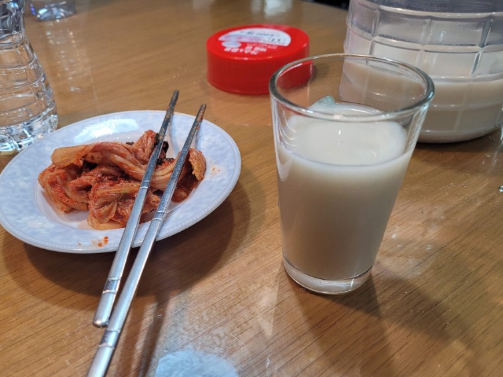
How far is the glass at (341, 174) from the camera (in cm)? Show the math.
Edge pixels: (377, 57), (298, 285)
Real size ≈ 12.2 cm
Apparent size = √((377 − 298)² + (285 − 57)²) = 241 px
Focal length ≈ 430 px
Distance = focal length × real size / apparent size = 430 × 12.2 / 241 = 21.8 cm
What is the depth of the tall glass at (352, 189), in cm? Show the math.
Edge pixels: (374, 56), (294, 282)
Real size ≈ 12.0 cm
Apparent size = √((374 − 294)² + (282 − 56)²) = 240 px
Distance = focal length × real size / apparent size = 430 × 12.0 / 240 = 21.5 cm
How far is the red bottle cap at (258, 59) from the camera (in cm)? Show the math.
Edge pixels: (206, 55), (308, 55)
Real size ≈ 10.6 cm
Apparent size = 308 − 206 = 102 px
Distance = focal length × real size / apparent size = 430 × 10.6 / 102 = 44.7 cm
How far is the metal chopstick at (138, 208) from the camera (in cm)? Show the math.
Edge pixels: (178, 92), (97, 326)
Real size ≈ 15.3 cm
Apparent size = √((178 − 97)² + (326 − 92)²) = 248 px
Distance = focal length × real size / apparent size = 430 × 15.3 / 248 = 26.5 cm
